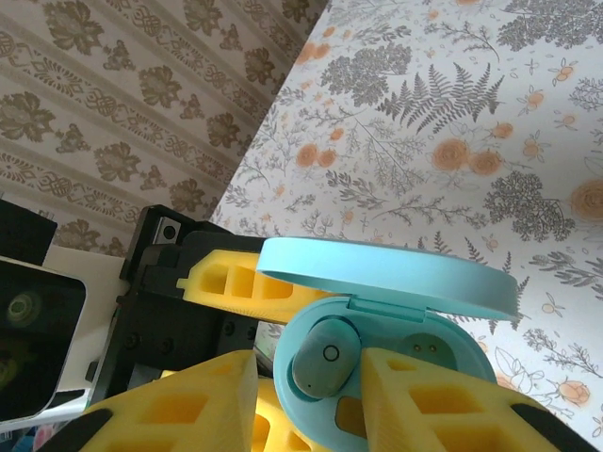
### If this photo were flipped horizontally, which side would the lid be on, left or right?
left

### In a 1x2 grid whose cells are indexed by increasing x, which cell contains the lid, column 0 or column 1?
column 1

